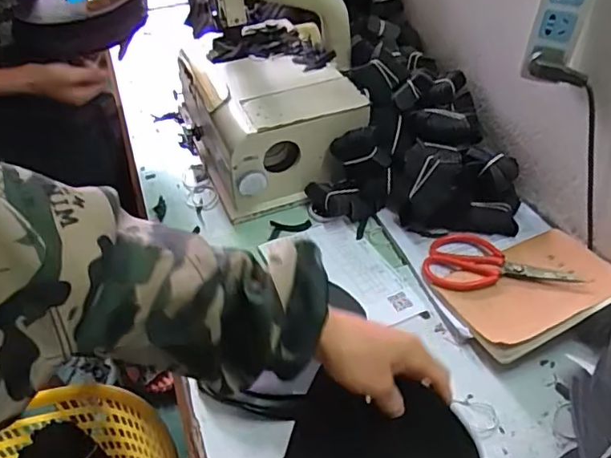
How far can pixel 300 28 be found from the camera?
95.6 cm

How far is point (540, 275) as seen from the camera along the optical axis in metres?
0.686

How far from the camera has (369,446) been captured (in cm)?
47.0

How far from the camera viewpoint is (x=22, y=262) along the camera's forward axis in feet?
0.996

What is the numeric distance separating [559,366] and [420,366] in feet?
0.906

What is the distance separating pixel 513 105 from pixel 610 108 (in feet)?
0.586

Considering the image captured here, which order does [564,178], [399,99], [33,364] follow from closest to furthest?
1. [33,364]
2. [564,178]
3. [399,99]

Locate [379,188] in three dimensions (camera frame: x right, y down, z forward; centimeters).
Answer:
(10.9, -5.9, 81.1)

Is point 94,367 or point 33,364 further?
point 94,367

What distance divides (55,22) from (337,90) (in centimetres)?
42.9

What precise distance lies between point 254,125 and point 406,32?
0.402m

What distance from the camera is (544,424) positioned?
1.920 feet

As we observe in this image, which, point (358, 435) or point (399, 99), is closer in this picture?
point (358, 435)

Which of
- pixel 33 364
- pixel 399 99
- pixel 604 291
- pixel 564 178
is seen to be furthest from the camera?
pixel 399 99

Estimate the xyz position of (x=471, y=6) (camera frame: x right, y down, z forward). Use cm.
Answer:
(30.3, -40.9, 101.5)

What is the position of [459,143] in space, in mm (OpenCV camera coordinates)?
(221, -123, 797)

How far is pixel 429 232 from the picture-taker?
0.784m

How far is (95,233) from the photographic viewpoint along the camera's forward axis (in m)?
0.354

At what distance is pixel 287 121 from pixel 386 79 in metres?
0.178

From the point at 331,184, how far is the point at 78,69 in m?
0.416

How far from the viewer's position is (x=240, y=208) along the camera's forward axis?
837 mm

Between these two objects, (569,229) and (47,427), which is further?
(47,427)

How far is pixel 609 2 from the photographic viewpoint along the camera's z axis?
580mm
